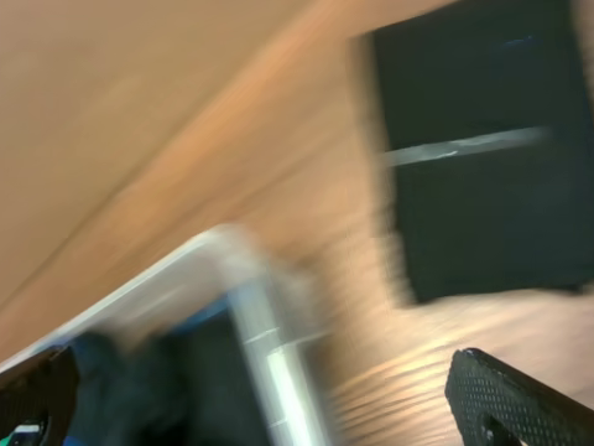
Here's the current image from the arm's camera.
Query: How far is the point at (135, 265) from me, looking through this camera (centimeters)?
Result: I'd say 52.6 cm.
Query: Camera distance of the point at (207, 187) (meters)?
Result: About 0.491 m.
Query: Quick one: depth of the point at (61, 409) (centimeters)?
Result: About 8.4 cm.
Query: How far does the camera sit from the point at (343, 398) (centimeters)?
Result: Estimated at 36.2 cm.
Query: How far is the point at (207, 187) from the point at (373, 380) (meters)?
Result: approx 0.287 m
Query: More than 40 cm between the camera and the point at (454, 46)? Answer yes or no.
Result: No.
